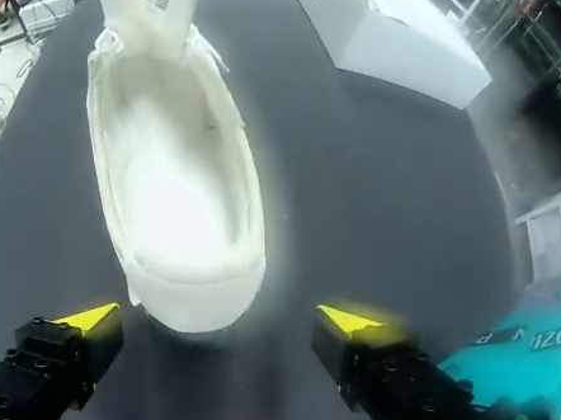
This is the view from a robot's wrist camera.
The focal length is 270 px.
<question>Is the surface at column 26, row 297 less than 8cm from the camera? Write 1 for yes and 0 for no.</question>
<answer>0</answer>
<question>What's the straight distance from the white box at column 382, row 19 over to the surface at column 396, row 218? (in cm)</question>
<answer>About 21.4cm</answer>
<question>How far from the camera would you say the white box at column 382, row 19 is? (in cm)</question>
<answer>About 22.6cm</answer>
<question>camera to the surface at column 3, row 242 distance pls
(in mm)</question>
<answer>About 130mm</answer>
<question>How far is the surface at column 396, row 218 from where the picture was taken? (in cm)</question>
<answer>About 25.1cm</answer>
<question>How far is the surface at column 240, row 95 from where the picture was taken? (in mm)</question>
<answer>About 242mm</answer>
